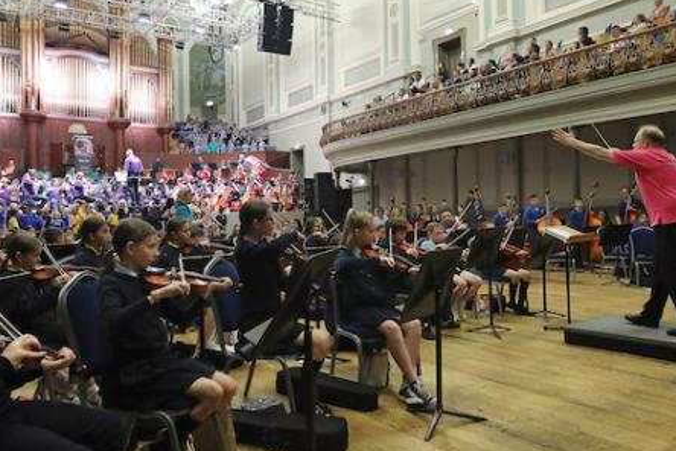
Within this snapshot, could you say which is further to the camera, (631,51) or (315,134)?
(315,134)

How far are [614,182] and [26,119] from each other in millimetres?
20465

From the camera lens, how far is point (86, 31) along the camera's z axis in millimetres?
23017

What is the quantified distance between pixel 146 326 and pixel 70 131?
23.1 m

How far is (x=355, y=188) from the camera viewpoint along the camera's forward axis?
19.7 m

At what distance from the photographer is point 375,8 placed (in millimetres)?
18523

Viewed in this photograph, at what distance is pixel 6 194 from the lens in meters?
13.0

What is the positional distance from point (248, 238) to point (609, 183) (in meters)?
11.2

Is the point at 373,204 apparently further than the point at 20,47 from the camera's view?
No

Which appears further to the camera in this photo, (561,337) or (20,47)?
(20,47)

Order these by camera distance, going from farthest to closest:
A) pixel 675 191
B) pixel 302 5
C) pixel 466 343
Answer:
pixel 302 5 > pixel 466 343 > pixel 675 191

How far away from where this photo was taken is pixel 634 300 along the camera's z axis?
7341 mm

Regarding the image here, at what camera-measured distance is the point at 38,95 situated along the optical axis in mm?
22288

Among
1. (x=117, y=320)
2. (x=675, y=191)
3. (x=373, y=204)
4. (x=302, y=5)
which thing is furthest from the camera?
(x=302, y=5)

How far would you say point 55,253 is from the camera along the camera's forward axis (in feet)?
22.8

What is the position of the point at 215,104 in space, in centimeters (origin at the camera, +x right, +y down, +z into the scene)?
(-582, -576, 2764)

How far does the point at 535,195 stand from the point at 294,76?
12.6m

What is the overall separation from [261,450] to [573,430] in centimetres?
169

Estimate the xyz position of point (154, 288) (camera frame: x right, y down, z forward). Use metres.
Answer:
(-0.82, 0.28, 2.60)

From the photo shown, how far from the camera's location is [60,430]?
1960 millimetres

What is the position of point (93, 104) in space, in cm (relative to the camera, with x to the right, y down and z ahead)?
(-991, -492, 2367)

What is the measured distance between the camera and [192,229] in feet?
19.1

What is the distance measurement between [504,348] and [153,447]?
3.32m
